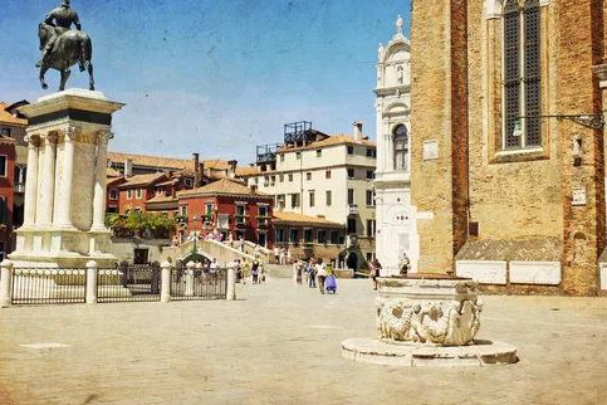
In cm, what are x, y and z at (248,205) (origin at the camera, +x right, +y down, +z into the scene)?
(-520, 29, 7171)

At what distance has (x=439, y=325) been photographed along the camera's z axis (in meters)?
10.2

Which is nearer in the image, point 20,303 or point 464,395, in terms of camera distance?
point 464,395

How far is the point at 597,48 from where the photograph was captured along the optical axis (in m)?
24.9

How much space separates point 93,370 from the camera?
9.17m

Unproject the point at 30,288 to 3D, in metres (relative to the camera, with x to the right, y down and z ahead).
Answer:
(-8.08, 2.55, 22.48)

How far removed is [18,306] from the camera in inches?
802

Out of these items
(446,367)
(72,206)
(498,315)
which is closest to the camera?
(446,367)

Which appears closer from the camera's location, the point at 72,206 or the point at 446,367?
the point at 446,367

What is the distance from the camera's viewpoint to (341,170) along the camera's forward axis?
75346 millimetres

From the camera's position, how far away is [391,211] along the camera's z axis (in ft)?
146

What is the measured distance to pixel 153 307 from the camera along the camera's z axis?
2116 centimetres

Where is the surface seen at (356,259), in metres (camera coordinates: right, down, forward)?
(5.16, 5.60, 75.16)

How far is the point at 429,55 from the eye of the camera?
28.9 metres

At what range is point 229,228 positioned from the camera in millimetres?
70193

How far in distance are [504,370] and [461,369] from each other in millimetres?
522

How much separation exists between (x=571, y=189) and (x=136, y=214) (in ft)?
176

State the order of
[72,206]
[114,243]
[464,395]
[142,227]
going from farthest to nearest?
[142,227] > [114,243] > [72,206] > [464,395]

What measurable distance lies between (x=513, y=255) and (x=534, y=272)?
1.04 m

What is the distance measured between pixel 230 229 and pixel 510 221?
1771 inches

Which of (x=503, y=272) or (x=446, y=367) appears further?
(x=503, y=272)

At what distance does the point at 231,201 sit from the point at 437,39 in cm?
4403

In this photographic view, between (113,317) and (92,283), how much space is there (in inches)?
193
